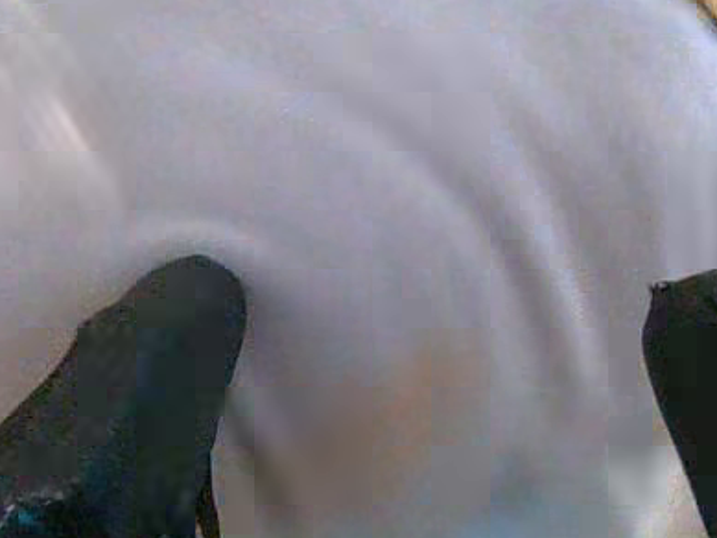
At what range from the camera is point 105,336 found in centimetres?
7.6

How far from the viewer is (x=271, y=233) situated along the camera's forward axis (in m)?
0.11

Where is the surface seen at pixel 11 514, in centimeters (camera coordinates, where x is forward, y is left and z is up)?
(6.0, 2.7, -1.9)

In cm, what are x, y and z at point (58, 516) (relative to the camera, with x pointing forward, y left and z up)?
(6.1, 2.4, -2.0)

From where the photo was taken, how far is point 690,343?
0.09 m

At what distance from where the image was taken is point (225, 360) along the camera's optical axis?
3.75 inches

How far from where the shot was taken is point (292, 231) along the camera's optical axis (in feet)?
0.37

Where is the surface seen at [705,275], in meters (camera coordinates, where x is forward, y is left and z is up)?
(0.094, -0.044, -0.001)

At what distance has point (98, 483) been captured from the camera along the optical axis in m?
0.06

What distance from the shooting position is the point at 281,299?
4.56 inches

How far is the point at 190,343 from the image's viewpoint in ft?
0.27

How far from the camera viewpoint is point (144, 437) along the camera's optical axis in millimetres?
70
